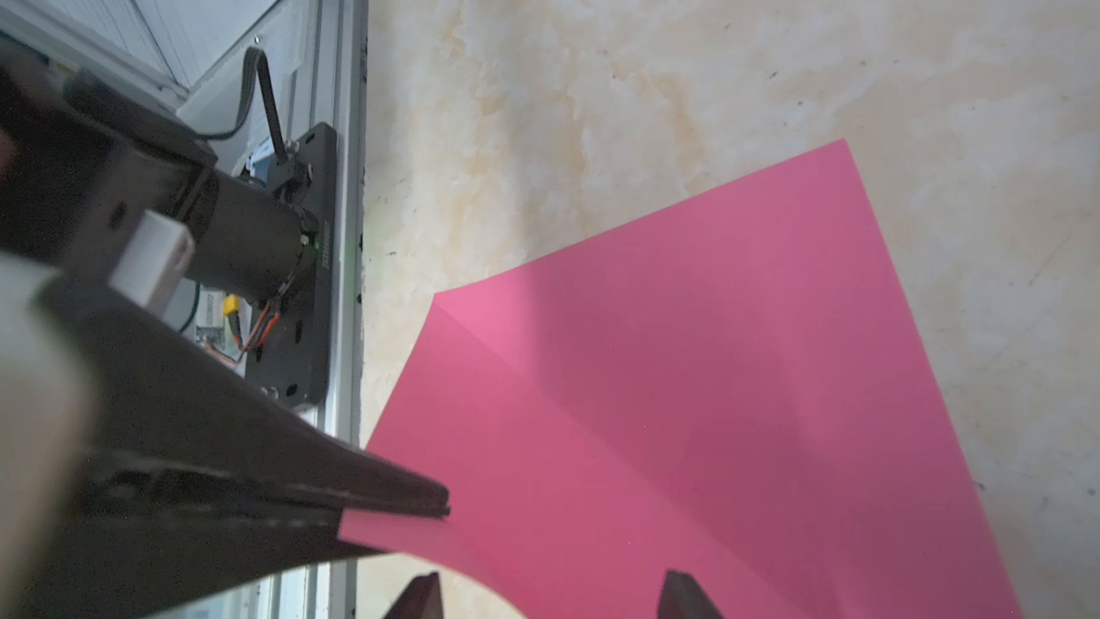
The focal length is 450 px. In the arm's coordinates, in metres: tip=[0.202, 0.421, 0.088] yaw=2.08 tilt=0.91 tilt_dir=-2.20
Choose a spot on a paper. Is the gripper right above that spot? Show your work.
Paper: pixel (667, 400)
Spot straight below the gripper: (655, 550)
Gap right in the image ≈ 0.008 m
Gap up in the image ≈ 0.048 m
Image right, in the arm's axes = (cos(yaw), sin(yaw)) = (cos(2.08), sin(2.08)) = (-0.487, 0.873)
Image up, in the arm's axes = (-sin(yaw), cos(yaw)) = (-0.873, -0.487)
Move = gap right · image right + gap up · image up = 0.008 · (-0.487, 0.873) + 0.048 · (-0.873, -0.487) = (-0.046, -0.016) m
Goal = tip + move = (0.202, 0.421) + (-0.046, -0.016) = (0.156, 0.405) m
Length of the move = √((-0.046)² + (-0.016)²) = 0.049 m
Lined up (within 0.02 m)? 0.049 ≥ 0.02, so no
